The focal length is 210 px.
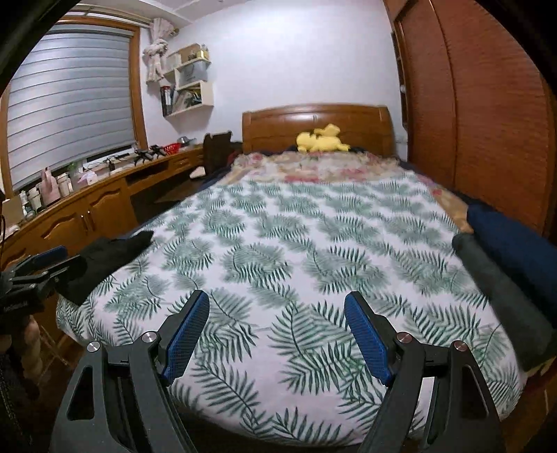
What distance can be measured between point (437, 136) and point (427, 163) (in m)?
0.225

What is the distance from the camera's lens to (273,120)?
5.965 ft

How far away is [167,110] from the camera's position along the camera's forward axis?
5.589 ft

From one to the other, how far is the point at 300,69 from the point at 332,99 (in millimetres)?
435

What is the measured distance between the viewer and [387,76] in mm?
1444

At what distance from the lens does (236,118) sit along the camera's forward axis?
1.874 meters

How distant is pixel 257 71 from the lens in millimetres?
1630

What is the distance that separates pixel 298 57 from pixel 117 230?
2.100 metres

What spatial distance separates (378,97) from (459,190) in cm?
139.8

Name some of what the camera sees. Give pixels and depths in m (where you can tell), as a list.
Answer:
- headboard (317, 125): 1.775 m
- folded navy garment (515, 251)

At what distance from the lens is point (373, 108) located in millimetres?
1632

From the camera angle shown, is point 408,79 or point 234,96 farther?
point 234,96

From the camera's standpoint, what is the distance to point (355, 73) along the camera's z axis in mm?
1507

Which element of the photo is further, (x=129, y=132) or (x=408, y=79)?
(x=129, y=132)

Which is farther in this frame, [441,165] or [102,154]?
[102,154]

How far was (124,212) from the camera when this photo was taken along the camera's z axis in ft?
3.687

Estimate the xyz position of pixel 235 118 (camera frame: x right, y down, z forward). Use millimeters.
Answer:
(-422, -1189, 1878)

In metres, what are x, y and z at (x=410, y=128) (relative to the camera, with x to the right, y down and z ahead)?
(0.981, -0.816, 1.217)
